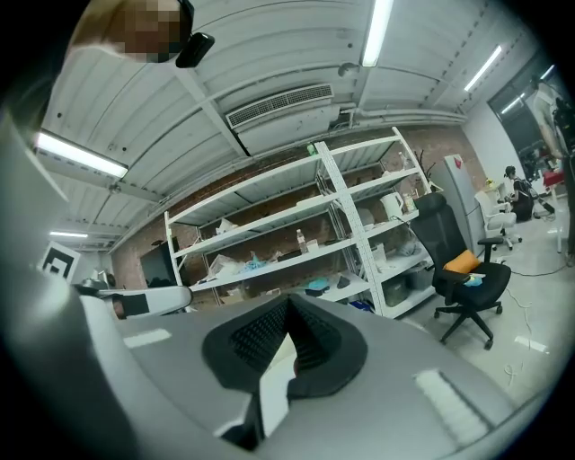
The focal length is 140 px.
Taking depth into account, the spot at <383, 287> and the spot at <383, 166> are five feet apart.
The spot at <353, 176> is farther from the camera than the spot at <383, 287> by two feet.
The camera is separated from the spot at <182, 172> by six feet.
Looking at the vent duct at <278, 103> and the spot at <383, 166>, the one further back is the spot at <383, 166>.
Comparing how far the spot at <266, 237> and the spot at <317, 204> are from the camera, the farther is the spot at <266, 237>.
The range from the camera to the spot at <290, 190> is six feet.
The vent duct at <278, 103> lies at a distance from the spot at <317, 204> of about four feet.
